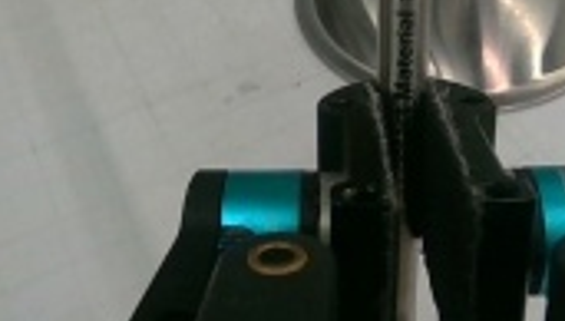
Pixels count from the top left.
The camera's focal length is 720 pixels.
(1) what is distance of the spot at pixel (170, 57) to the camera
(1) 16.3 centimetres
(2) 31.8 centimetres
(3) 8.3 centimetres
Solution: (2)
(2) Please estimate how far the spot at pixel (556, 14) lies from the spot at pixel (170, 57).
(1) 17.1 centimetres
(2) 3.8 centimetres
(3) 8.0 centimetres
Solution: (1)
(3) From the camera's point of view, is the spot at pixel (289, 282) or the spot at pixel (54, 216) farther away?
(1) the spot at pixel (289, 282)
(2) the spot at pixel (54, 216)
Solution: (2)
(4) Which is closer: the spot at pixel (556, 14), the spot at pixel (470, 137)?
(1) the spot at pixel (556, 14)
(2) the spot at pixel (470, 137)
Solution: (2)
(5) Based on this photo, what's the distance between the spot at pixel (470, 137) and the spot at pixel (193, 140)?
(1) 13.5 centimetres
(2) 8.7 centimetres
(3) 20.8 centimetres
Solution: (3)
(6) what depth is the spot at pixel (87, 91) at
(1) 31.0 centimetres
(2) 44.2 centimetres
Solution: (1)
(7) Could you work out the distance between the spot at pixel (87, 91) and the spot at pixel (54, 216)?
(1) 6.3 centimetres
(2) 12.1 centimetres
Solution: (1)
